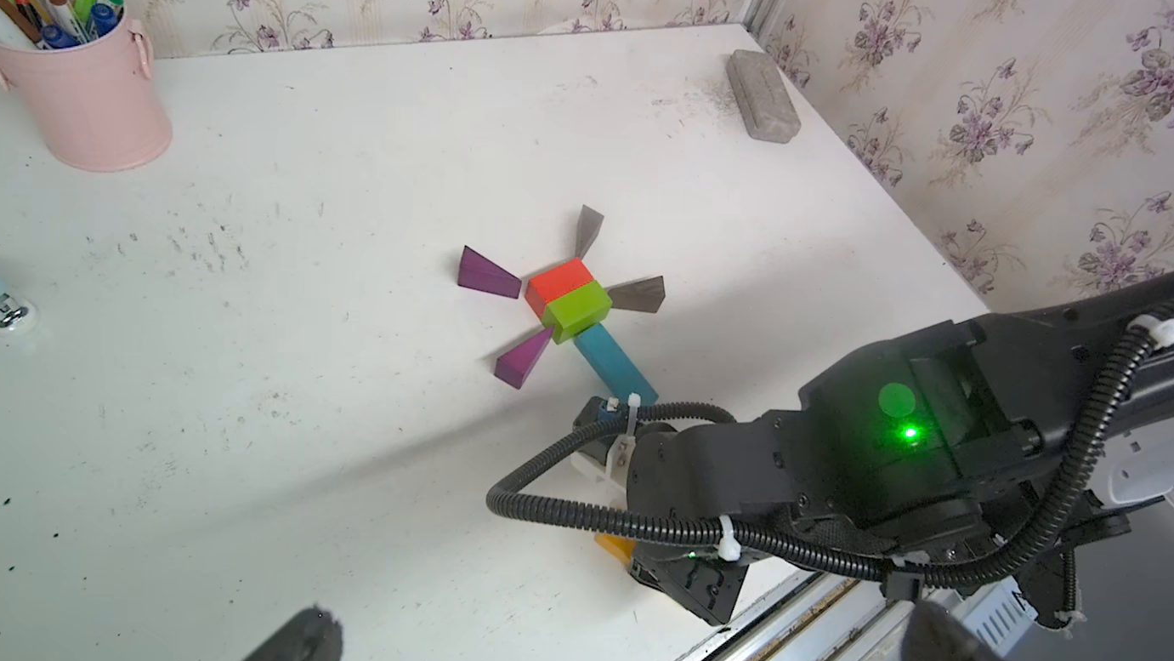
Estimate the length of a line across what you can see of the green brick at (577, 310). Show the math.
Physical size ≈ 6.5 cm
Edges: (548, 327), (607, 294)
Size in pixels = √((607 - 548)² + (327 - 294)²) = 68 px
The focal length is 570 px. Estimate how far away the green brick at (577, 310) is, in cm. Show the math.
Distance = focal length × physical size / size in pixels = 570 × 6.5 / 68 = 54.5 cm
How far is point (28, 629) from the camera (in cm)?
33.8
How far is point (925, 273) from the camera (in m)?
0.767
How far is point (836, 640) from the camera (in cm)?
47.5
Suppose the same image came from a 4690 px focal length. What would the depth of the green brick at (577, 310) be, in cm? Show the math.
Distance = focal length × physical size / size in pixels = 4690 × 6.5 / 68 = 448.3 cm
